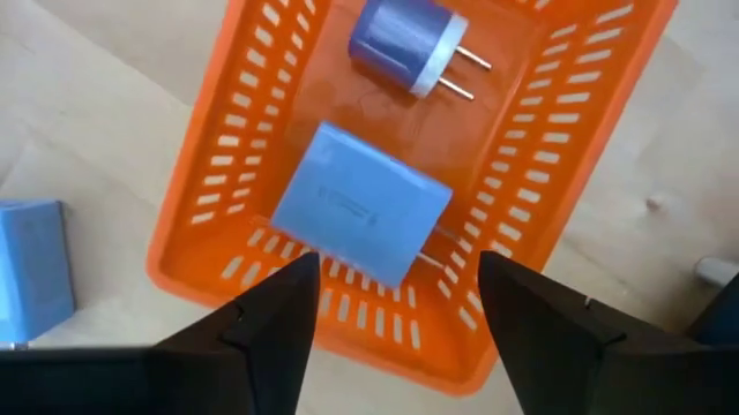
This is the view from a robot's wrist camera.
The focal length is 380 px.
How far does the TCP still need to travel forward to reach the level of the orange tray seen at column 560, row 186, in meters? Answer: Still 0.009 m.
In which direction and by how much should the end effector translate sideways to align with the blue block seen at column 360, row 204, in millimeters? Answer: About 13 mm to the left, I think.
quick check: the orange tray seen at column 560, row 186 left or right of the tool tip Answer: Right, as far as I can tell.
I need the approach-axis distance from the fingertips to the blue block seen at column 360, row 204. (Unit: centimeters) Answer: Roughly 2.4 cm ahead of the tips.
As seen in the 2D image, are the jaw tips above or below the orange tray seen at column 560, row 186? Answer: The jaw tips appear below the orange tray seen at column 560, row 186 in the 2D image.
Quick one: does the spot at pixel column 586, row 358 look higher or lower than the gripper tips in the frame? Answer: In the frame, the spot at pixel column 586, row 358 appears lower than the gripper tips.
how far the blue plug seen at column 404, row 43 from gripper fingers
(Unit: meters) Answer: I estimate 0.073 m.
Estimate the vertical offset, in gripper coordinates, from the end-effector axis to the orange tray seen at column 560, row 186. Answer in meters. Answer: Move the gripper 0.023 m up.
